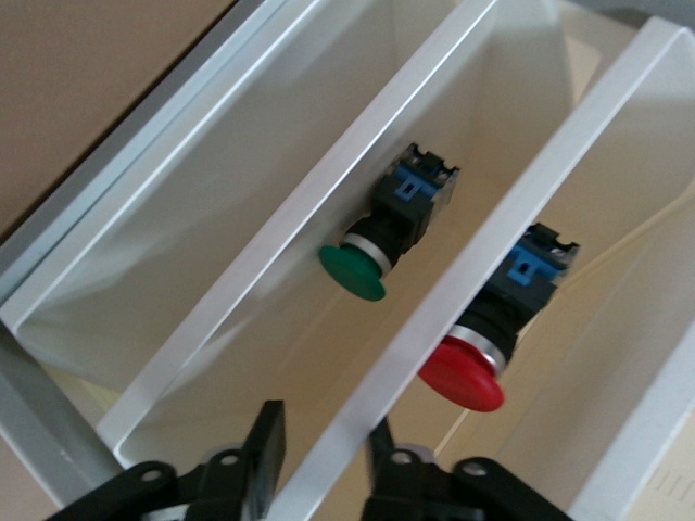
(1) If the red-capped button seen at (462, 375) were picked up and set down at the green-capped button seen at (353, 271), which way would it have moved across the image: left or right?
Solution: left
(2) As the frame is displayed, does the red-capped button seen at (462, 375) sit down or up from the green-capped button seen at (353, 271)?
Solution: down
